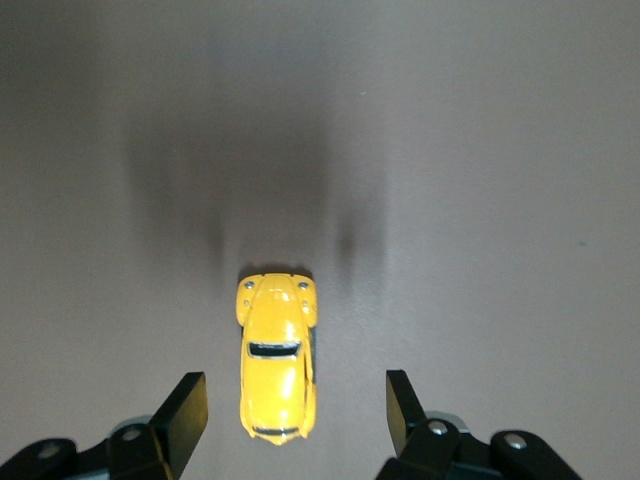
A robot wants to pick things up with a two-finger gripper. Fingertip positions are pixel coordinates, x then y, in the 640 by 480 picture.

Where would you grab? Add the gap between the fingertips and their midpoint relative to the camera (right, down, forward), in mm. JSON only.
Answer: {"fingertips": [[230, 347], [330, 347]], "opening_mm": 59, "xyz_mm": [-24, 62, 226]}

